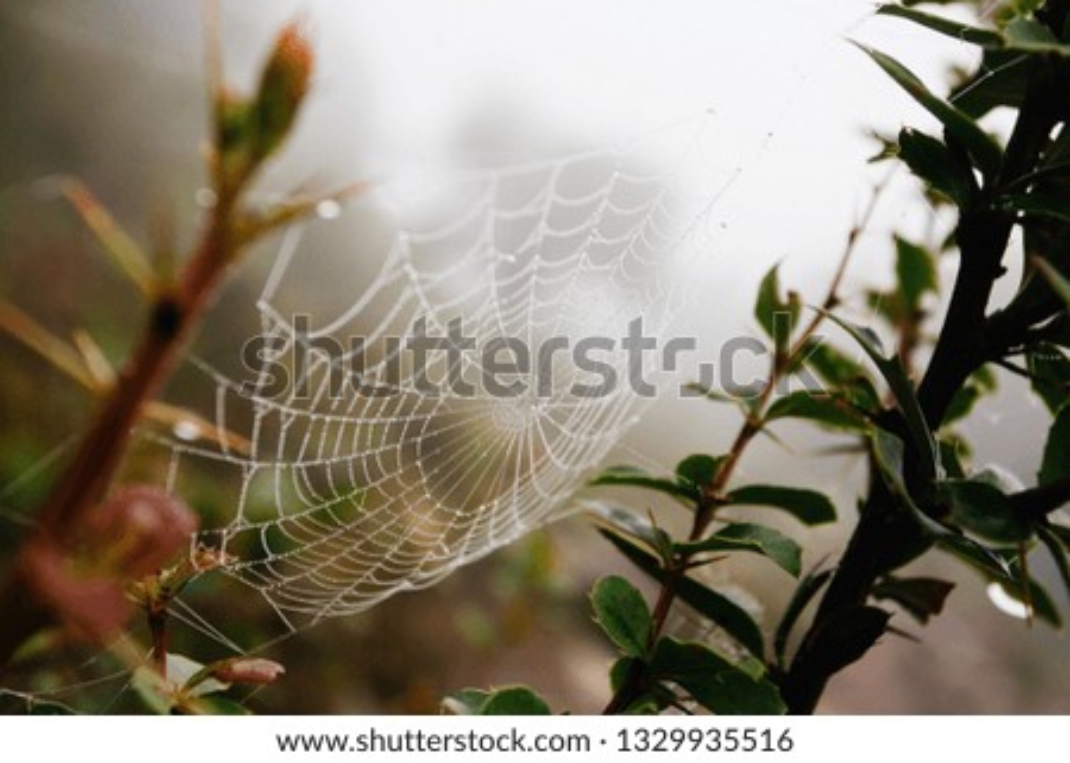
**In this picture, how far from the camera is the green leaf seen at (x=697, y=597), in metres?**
0.241 metres, roughly.

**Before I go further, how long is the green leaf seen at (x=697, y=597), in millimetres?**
around 32 millimetres

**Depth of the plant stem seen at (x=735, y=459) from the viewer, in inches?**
The depth is 10.0 inches.

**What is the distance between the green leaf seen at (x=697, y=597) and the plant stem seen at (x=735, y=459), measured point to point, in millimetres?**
roughly 27 millimetres

